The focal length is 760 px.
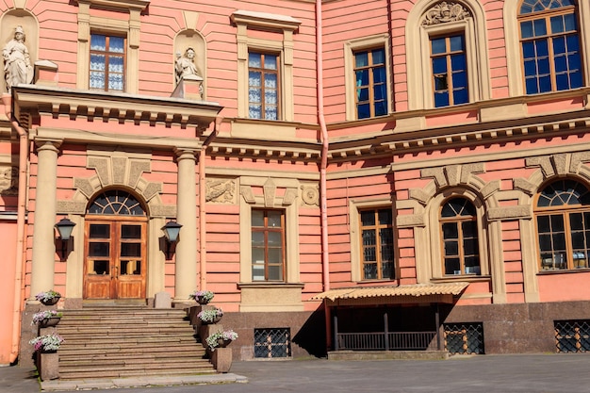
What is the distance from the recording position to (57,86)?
747 inches

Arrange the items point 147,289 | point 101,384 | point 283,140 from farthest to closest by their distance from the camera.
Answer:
point 283,140
point 147,289
point 101,384

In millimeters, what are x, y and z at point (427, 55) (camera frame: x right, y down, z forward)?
(4018, -4290, 22984)

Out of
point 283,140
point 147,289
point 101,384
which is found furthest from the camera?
point 283,140

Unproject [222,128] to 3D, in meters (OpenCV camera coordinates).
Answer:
(-2.17, -2.04, 22.75)

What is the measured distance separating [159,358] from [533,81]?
516 inches

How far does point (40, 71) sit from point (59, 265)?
4.84 metres

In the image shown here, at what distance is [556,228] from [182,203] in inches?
401

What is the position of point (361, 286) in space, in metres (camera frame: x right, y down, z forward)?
(1.99, 2.68, 22.67)

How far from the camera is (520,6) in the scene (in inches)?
869

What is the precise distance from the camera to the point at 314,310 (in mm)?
22719

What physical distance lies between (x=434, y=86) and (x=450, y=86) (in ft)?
1.59

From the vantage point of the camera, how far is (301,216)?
915 inches

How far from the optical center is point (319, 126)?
78.4 ft

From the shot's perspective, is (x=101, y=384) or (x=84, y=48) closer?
(x=101, y=384)

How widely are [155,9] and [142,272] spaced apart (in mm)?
8240

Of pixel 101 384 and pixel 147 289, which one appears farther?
pixel 147 289

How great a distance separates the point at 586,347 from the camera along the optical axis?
65.4ft

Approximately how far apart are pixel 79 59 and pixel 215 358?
10.3m

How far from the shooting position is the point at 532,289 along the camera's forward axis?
20.5m

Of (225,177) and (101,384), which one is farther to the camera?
(225,177)

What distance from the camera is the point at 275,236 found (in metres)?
23.2

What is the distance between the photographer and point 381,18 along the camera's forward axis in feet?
78.2
